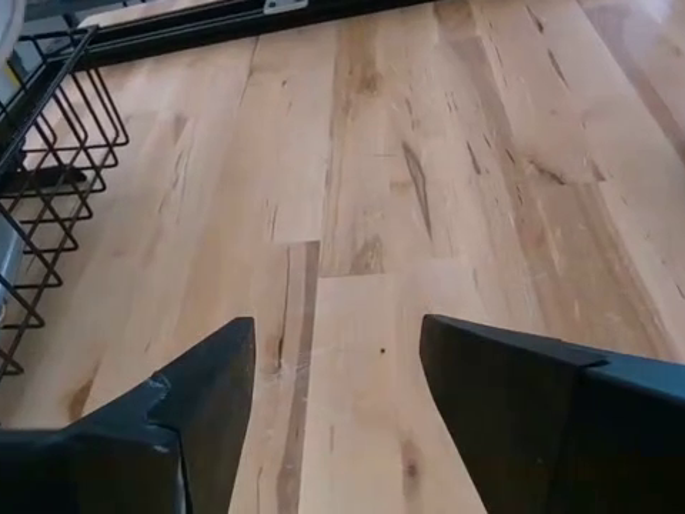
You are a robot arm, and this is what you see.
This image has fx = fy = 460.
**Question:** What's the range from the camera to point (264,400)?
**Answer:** 0.237m

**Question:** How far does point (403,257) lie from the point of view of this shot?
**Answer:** 0.283m

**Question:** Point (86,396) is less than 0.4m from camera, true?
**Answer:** Yes

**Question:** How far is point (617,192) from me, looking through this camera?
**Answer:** 0.289m

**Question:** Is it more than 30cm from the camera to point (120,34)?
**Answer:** Yes

